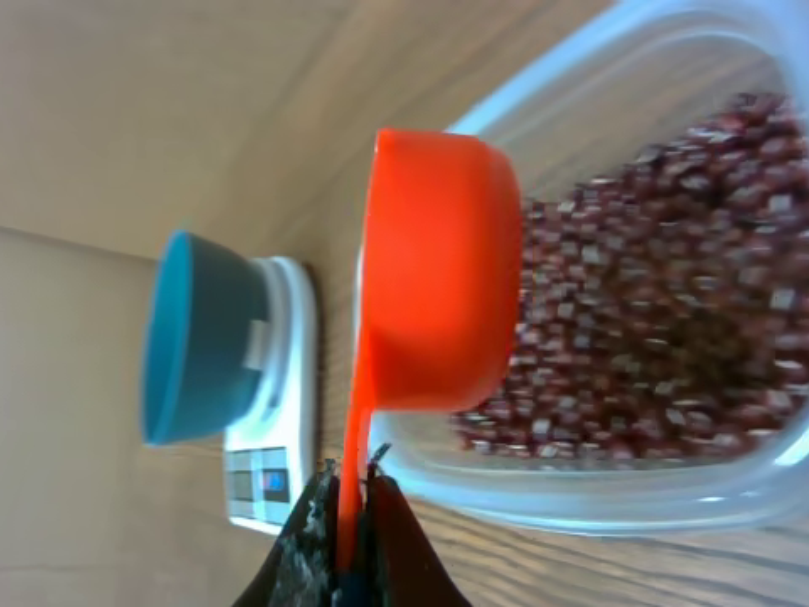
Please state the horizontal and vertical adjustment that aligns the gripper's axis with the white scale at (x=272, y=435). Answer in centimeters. left 7.2, down 19.0
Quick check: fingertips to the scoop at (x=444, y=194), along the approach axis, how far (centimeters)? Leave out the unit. 2.5
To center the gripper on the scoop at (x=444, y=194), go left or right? right
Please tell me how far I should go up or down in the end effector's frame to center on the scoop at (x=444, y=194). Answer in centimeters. up 4.8
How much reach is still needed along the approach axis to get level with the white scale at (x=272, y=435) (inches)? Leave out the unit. 10.2
